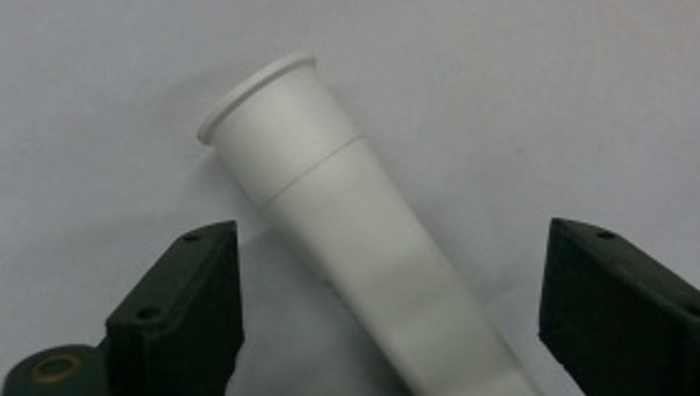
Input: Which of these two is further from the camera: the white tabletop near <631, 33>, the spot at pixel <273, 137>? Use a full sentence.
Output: In terms of distance to the camera, between the white tabletop near <631, 33> and the spot at pixel <273, 137> the larger belongs to the white tabletop near <631, 33>.
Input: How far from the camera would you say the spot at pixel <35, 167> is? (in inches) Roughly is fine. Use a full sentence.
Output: The spot at pixel <35, 167> appears at a camera distance of 4 inches.
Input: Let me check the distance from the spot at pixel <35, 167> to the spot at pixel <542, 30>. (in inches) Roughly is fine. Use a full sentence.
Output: The distance from the spot at pixel <35, 167> to the spot at pixel <542, 30> is 5 inches.
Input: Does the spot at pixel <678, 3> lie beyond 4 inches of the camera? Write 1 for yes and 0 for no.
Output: 1
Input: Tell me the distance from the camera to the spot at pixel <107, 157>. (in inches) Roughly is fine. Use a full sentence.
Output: The spot at pixel <107, 157> sits 4 inches from the camera.
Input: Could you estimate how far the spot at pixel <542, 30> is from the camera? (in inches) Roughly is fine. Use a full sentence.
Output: The spot at pixel <542, 30> has a depth from the camera of 5 inches.
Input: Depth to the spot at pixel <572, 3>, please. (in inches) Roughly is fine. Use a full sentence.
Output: The estimated depth of the spot at pixel <572, 3> from the camera is 5 inches.
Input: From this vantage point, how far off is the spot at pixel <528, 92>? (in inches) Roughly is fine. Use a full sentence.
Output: The spot at pixel <528, 92> sits 5 inches from the camera.
